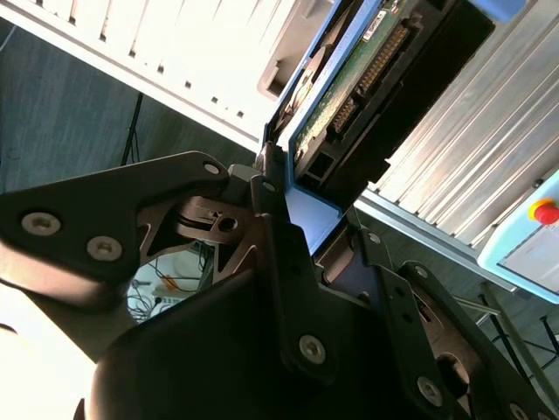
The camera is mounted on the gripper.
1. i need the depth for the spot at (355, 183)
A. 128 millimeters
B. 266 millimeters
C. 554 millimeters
A
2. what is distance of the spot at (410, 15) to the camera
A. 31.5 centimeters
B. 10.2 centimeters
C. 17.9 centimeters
B
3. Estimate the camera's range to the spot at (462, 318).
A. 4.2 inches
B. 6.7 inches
A
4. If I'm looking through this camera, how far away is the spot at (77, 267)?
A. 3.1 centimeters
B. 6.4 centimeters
B
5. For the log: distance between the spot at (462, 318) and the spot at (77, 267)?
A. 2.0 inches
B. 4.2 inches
B
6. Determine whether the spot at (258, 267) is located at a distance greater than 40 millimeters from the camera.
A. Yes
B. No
A
